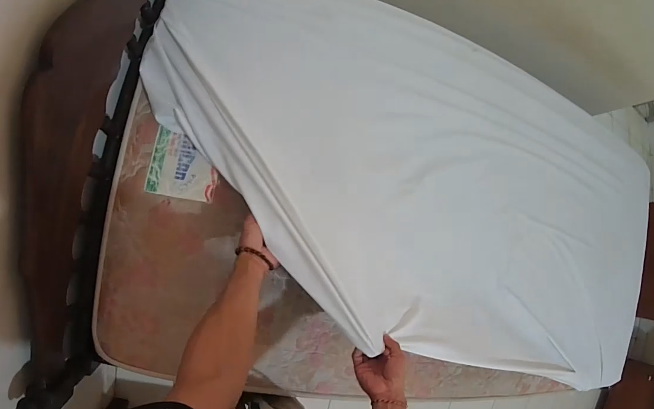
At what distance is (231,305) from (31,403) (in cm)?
39.6

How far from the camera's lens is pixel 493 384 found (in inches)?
34.24

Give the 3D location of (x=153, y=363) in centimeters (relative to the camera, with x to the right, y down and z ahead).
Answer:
(-35.4, 32.5, 63.9)

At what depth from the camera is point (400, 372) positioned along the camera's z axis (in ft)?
1.742

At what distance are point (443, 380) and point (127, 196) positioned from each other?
0.872m

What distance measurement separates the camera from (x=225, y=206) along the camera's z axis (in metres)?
0.720

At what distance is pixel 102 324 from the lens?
2.013 ft

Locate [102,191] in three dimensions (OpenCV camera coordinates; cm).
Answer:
(-45.8, -3.9, 65.3)

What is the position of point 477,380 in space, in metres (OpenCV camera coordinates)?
(0.429, 0.460, 0.856)

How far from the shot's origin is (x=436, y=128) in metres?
0.796

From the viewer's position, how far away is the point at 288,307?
73.4 cm

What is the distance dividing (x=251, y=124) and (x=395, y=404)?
21.04 inches

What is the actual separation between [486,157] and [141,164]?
2.584 ft

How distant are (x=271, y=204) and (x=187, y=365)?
12.17 inches

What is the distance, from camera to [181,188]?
68.9 cm

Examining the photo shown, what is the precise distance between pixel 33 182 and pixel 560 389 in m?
1.569

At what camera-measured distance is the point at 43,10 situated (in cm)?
32.0

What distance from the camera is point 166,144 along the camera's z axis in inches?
27.11
